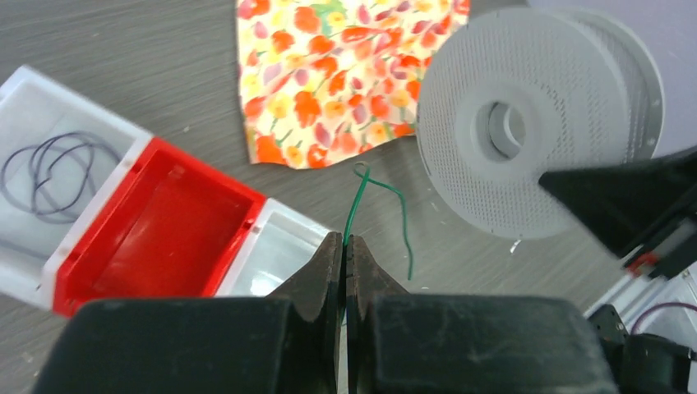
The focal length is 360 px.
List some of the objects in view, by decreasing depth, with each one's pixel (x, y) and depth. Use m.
floral cloth: [324, 83], 0.447 m
white plastic bin: [282, 240], 0.431 m
red plastic bin: [175, 225], 0.396 m
white plastic bin: [34, 108], 0.330 m

